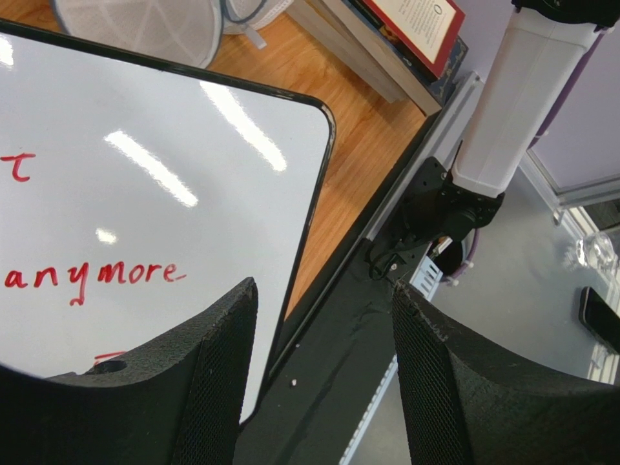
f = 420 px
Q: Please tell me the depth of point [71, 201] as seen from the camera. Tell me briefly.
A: Roughly 23.5 cm from the viewpoint.
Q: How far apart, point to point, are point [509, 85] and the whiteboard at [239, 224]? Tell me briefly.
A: That's roughly 23.1 cm.
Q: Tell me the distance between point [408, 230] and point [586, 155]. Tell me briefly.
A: I'd say 39.3 cm.
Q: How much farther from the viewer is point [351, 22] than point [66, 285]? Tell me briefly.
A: Approximately 23.0 cm.
